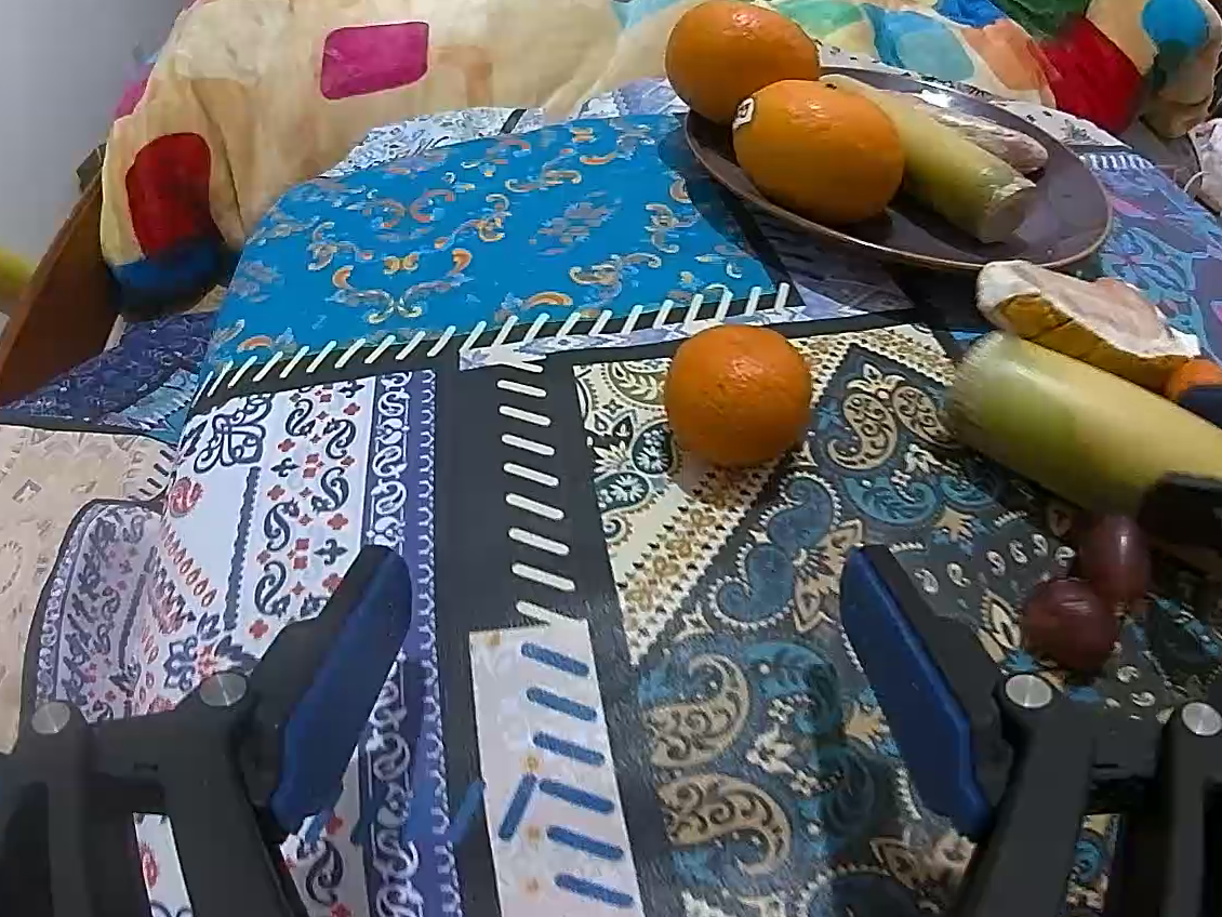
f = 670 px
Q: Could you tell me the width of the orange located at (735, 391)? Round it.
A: About 0.04 metres.
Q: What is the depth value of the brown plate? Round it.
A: About 0.23 metres.
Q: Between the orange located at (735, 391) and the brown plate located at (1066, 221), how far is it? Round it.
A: About 0.20 metres.
